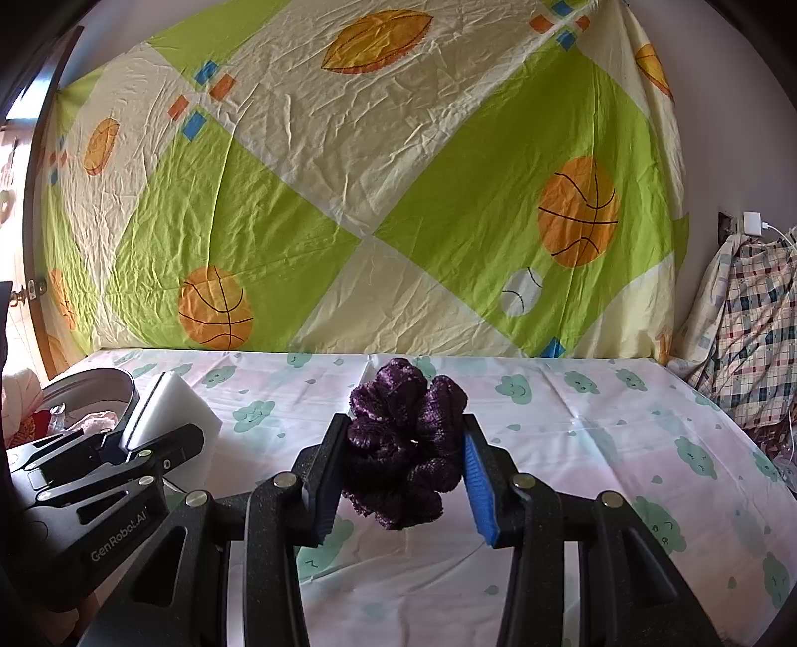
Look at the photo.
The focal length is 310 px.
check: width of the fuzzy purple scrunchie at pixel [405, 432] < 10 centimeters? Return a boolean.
True

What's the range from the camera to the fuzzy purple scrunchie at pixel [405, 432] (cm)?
The z-distance from the camera to the fuzzy purple scrunchie at pixel [405, 432] is 10.8 centimeters.

